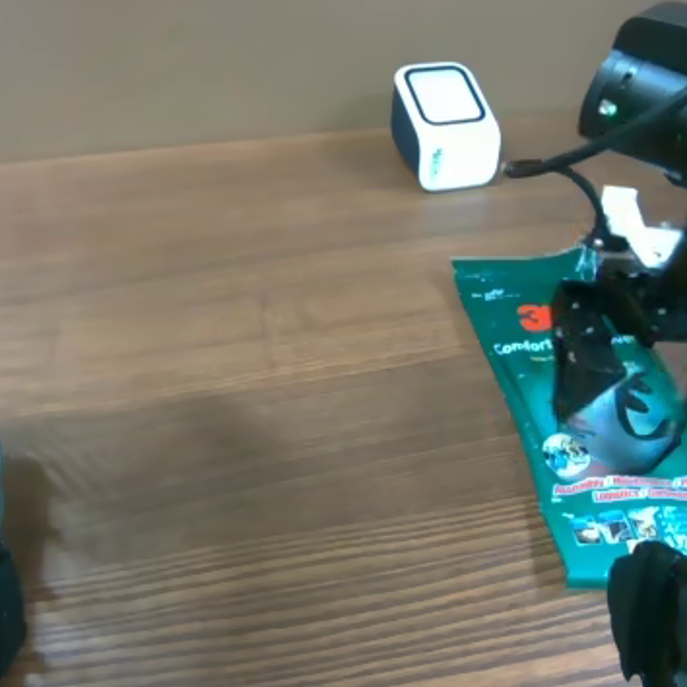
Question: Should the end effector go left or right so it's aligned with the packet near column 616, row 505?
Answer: right

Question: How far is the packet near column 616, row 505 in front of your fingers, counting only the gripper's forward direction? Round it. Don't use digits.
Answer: nine inches

